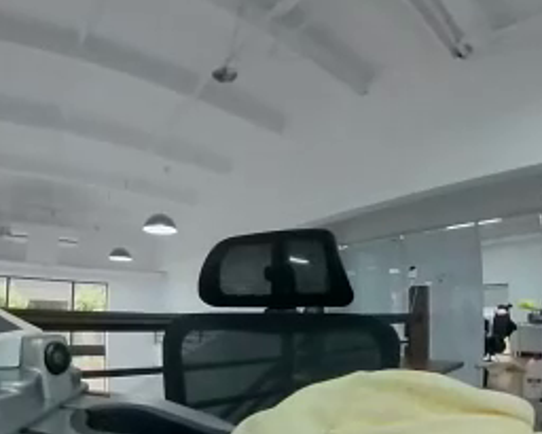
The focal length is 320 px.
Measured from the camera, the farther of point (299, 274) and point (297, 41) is point (297, 41).
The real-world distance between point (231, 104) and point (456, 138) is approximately two hundred seventy-two centimetres.
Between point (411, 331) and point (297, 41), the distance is two hundred ninety-five centimetres.
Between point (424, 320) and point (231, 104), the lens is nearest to point (424, 320).
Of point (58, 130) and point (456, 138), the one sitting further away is point (58, 130).
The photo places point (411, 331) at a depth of two hundred fifty-two centimetres.
